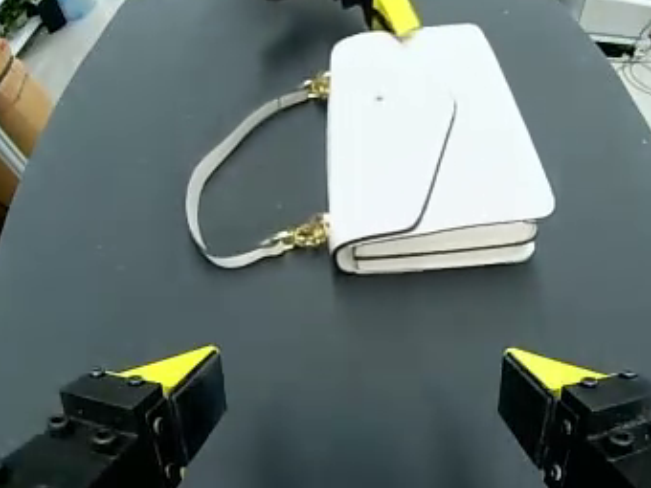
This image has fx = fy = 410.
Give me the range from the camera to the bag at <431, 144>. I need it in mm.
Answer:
~239 millimeters
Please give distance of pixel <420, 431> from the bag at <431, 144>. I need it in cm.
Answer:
~17.4 centimeters
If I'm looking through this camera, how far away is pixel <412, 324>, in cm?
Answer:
~24.6 centimeters
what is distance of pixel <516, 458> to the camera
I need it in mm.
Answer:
~195 millimeters
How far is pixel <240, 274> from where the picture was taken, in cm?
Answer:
~28.1 centimeters
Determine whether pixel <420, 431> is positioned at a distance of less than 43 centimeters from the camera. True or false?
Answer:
true
